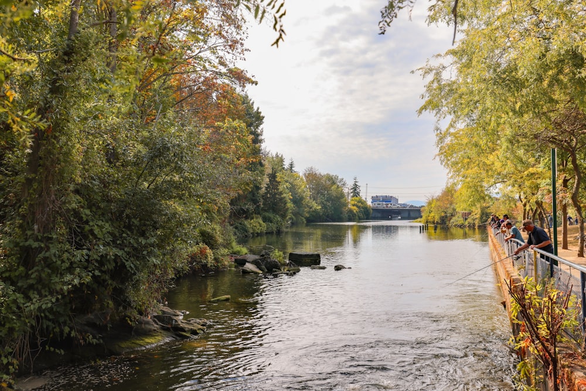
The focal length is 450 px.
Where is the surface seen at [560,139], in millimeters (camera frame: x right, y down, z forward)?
(9428, -1983, 15742)

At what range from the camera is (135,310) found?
10.6 metres

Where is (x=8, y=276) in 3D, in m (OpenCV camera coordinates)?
(-5.06, 1.45, 7.94)

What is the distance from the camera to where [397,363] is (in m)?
9.41

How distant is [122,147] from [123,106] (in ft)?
3.10

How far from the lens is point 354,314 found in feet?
46.5

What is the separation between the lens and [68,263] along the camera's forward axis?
834 centimetres

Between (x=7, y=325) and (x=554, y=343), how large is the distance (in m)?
7.92

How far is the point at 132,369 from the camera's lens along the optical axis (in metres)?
9.07

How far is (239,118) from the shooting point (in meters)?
35.1

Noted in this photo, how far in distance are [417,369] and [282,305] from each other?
23.7 ft

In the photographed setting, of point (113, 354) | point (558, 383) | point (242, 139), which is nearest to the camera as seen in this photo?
point (558, 383)

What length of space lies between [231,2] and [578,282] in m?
10.1

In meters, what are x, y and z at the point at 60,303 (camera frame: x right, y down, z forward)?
(-4.51, 2.10, 8.67)

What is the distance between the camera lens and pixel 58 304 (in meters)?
8.62

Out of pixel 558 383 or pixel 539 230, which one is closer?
pixel 558 383

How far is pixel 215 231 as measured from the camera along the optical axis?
74.4 feet

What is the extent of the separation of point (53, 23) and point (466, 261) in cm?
2602

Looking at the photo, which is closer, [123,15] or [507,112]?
[123,15]

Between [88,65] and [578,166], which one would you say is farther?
[578,166]

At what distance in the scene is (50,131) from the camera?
7.85m

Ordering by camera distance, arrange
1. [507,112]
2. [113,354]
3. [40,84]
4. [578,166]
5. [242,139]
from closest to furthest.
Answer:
[40,84] < [113,354] < [507,112] < [578,166] < [242,139]

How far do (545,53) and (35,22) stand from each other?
10.7 metres
